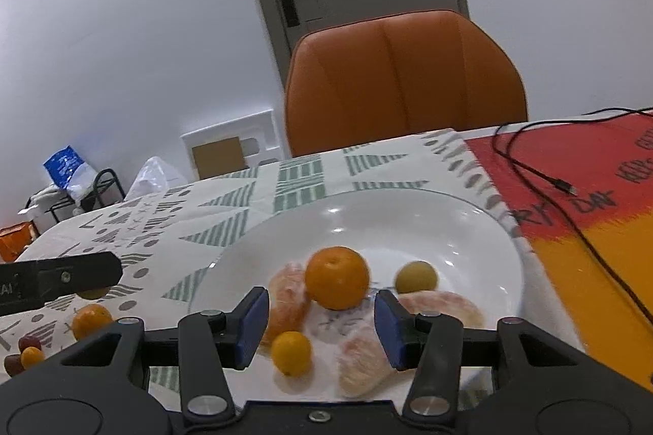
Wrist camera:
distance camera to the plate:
21.8 centimeters
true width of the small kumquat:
2.3 centimeters
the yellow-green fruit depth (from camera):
22.1 centimeters
